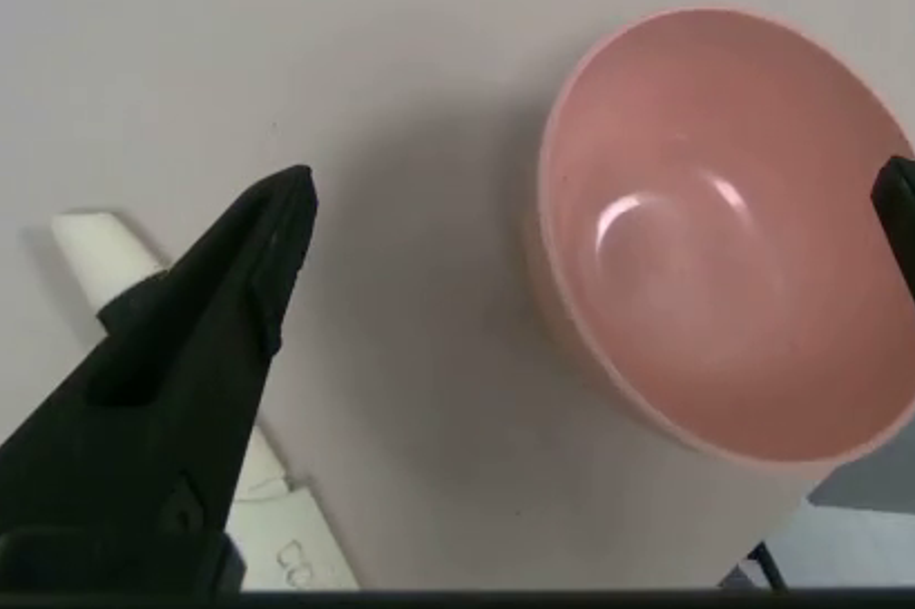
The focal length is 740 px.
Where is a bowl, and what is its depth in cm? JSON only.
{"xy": [733, 311], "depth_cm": 29.2}
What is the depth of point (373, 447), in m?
0.246
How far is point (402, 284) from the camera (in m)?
0.265
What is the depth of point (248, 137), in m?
0.263
